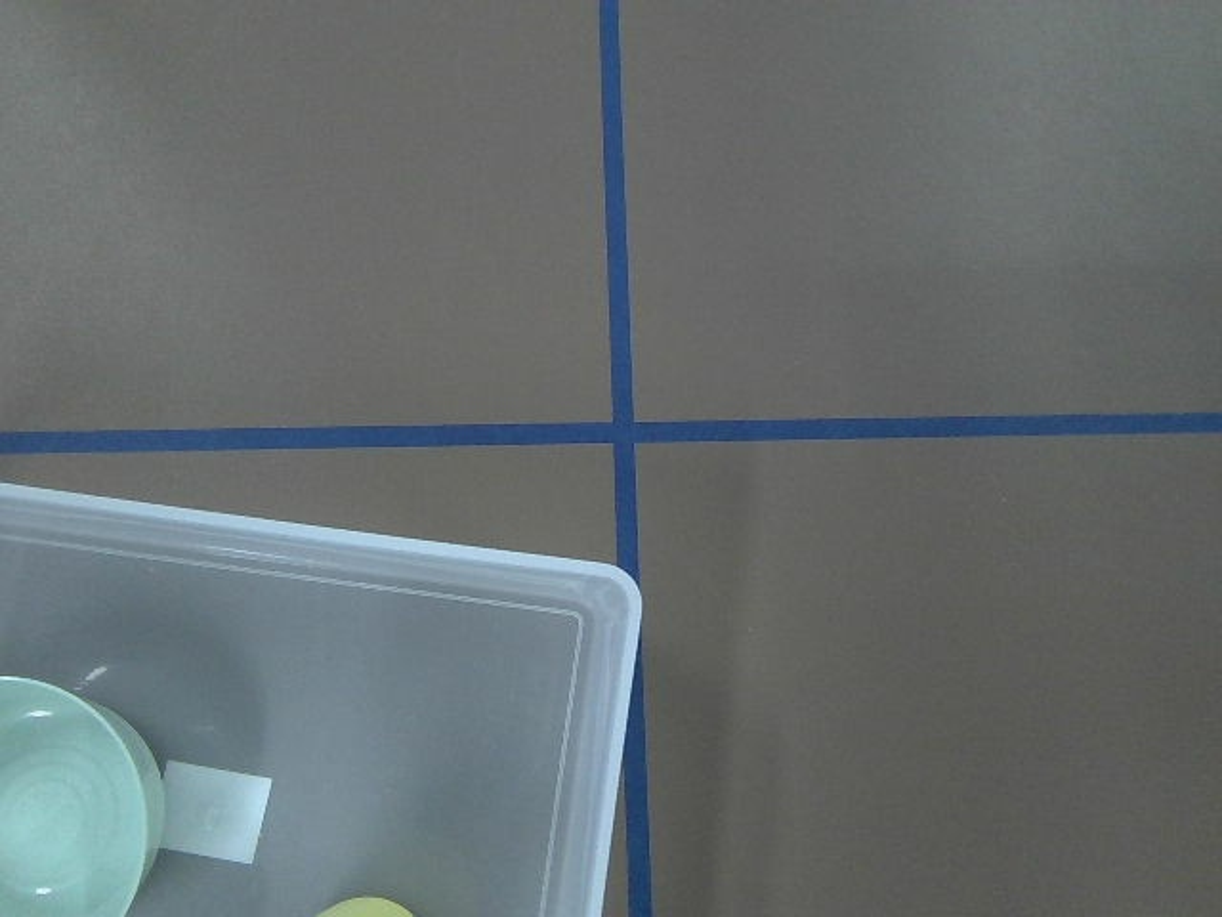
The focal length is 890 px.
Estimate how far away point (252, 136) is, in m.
0.430
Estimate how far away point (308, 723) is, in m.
0.383
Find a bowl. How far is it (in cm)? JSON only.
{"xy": [83, 797], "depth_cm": 37.2}
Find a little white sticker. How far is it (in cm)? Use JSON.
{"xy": [214, 807], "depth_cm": 37.5}
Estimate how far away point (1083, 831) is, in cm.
39.4
